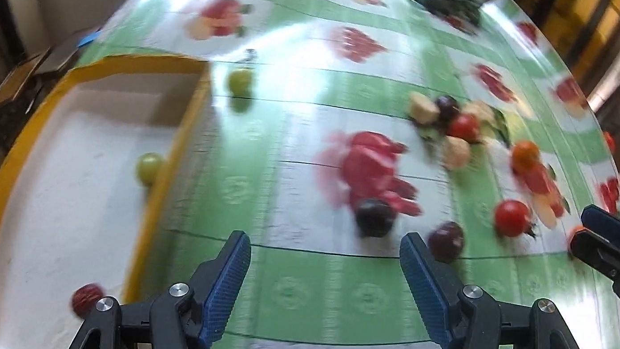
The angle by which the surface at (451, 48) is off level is 0°.
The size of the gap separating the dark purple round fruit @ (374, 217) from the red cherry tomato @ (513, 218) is 3.7 inches.
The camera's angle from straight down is 34°.
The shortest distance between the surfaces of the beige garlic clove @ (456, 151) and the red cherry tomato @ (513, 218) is 1.8 inches.
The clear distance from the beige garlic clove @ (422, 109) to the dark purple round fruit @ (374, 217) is 4.3 inches.
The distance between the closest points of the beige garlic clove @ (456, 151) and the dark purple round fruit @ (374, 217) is 3.2 inches.
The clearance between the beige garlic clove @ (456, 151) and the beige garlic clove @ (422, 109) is 1.2 inches.
